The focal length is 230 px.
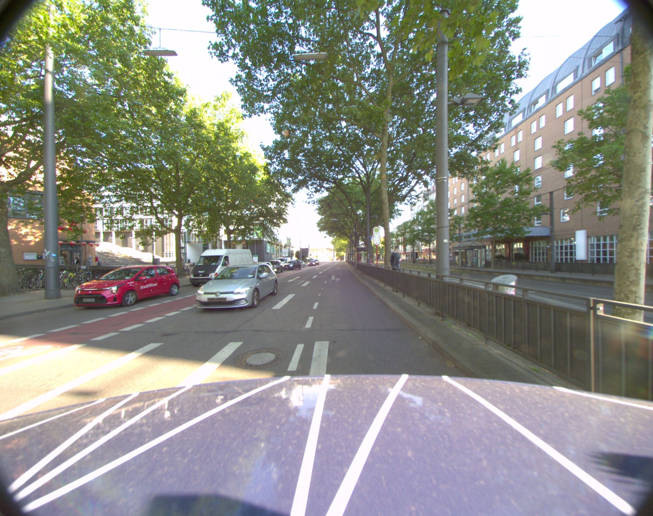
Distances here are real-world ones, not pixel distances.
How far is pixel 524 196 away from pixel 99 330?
2996cm

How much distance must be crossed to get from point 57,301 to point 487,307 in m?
14.6

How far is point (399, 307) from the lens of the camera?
7.02 meters

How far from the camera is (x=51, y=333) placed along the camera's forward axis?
19.0ft

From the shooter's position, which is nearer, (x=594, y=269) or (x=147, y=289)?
(x=147, y=289)

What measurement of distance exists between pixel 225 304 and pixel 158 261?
54.1 m

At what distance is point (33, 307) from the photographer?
8.47 meters

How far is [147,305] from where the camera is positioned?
30.5 feet

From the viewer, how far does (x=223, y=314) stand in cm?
730

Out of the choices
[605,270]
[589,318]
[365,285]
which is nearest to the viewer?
[589,318]

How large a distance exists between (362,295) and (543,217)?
37403 mm

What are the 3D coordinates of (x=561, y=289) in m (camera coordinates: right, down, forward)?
(11.98, 1.46, 11.76)

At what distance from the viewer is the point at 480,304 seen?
358cm

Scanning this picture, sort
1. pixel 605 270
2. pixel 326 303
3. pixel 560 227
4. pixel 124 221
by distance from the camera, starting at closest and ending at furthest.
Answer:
pixel 326 303, pixel 605 270, pixel 124 221, pixel 560 227

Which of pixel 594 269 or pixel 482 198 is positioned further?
pixel 482 198

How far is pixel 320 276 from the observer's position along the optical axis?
21.0m

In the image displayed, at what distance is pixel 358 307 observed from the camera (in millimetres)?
7818

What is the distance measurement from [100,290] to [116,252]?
196 feet

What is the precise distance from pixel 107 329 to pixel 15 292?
9.97 m

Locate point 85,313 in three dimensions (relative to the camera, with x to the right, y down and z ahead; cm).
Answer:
(-846, 184, 801)

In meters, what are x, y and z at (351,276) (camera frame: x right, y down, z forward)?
(2.08, 1.41, 20.25)

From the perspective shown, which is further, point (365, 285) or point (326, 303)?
point (365, 285)

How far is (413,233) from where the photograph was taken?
55562mm
